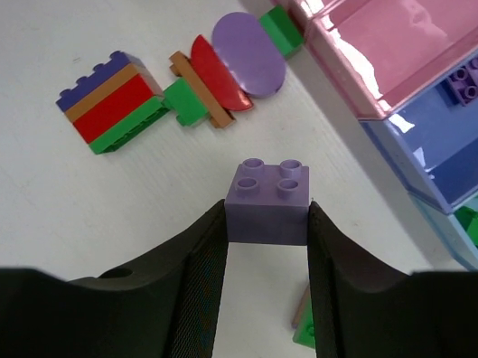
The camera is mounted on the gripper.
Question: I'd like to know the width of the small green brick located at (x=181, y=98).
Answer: Roughly 1.9 cm.

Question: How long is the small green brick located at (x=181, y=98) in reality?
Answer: Roughly 3.3 cm.

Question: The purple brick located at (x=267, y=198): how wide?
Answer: Roughly 3.1 cm.

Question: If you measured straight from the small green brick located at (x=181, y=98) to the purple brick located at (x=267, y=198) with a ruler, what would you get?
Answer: Roughly 15.6 cm.

